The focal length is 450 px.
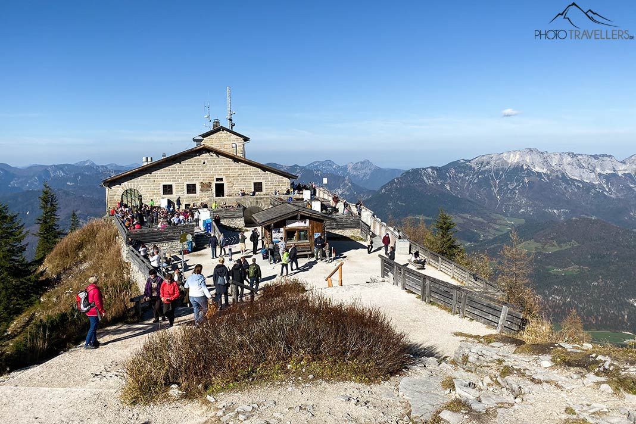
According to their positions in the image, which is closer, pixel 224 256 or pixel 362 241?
pixel 224 256

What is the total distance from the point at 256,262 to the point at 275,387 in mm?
14069

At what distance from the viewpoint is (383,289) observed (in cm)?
1683

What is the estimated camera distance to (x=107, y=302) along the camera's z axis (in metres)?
13.3

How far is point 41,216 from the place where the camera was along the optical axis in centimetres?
5097

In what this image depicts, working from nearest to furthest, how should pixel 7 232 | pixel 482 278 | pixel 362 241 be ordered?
pixel 482 278, pixel 362 241, pixel 7 232

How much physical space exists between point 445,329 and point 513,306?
2223 mm

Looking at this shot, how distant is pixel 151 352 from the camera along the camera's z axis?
7.83m

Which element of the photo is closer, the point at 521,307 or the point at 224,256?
the point at 521,307

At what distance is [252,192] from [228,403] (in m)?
30.5

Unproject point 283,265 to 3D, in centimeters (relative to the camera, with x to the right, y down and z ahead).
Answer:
(-146, 223, 1867)

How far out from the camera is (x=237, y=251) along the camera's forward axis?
23.9 m

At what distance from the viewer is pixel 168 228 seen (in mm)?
23969

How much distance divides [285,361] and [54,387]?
13.3ft

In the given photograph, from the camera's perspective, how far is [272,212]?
23266 mm

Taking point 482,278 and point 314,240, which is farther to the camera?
point 314,240

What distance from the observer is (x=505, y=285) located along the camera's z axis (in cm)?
3812

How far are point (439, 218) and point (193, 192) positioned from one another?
29.5 meters

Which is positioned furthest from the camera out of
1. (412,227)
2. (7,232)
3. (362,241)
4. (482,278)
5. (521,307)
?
(412,227)

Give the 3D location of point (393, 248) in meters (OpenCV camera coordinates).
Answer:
(3.65, 1.73, 21.45)

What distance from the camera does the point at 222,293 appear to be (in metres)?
12.7

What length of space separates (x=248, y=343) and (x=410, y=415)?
10.2ft

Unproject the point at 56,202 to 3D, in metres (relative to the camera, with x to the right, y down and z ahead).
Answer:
(-35.17, -1.24, 60.03)
